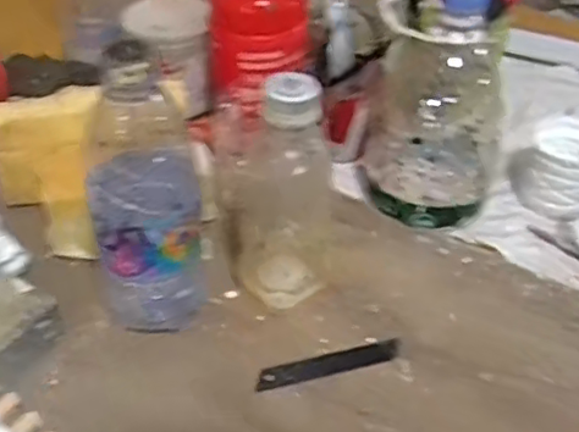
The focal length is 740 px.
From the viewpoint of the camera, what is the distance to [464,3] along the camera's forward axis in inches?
20.57

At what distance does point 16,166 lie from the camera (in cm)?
53.2

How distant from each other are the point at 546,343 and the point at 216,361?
8.57 inches

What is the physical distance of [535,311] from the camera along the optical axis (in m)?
0.512

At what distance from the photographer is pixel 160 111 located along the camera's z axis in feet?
1.310

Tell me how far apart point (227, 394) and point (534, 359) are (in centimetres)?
20.0

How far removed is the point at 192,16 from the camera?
2.166 feet

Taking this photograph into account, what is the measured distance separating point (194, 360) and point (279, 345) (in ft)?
0.185

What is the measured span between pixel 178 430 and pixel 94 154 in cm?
17.0

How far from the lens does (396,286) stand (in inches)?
20.65

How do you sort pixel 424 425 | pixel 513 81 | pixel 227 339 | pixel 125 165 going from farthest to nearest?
1. pixel 513 81
2. pixel 227 339
3. pixel 424 425
4. pixel 125 165

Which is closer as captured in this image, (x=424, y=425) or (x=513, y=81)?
(x=424, y=425)

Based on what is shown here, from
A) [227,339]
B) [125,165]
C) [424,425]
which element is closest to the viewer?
[125,165]

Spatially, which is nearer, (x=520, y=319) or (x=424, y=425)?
(x=424, y=425)

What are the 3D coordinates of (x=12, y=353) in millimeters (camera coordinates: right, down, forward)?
(-167, 83, 434)

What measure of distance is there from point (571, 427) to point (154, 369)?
25.8 cm

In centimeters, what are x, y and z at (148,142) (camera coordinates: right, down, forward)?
(-7.7, -4.0, 39.9)

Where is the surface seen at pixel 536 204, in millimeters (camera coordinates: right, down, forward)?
(200, -9, 608)

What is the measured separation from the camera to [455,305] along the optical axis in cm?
51.5

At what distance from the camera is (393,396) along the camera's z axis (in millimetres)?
456

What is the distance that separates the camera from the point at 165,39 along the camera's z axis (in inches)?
24.89

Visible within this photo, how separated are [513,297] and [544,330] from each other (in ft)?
0.109

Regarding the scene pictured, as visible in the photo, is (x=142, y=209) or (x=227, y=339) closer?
(x=142, y=209)
